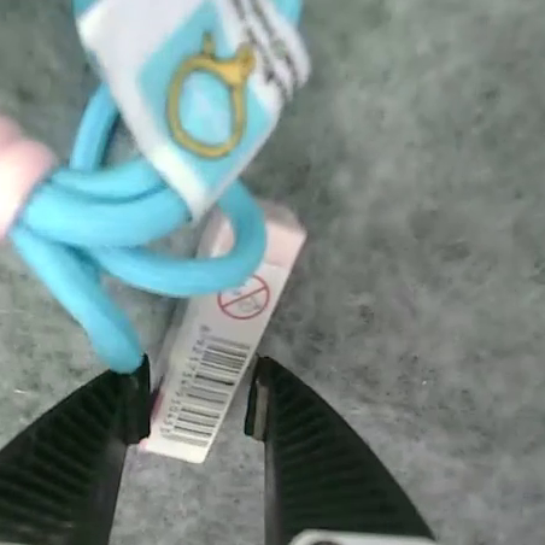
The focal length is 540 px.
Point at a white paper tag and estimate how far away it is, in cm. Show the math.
Position in the image: (211, 363)
Endpoints: (176, 313), (257, 346)
Size in the image = √((257 − 176)² + (346 − 313)²) = 87 px
Physical size ≈ 1.9 cm
Depth = focal length × physical size ÷ size in the image = 540 × 1.9 ÷ 87 = 11.8 cm
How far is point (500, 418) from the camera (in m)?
0.134
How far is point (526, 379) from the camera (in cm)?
12.9
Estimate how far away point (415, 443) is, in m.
0.137
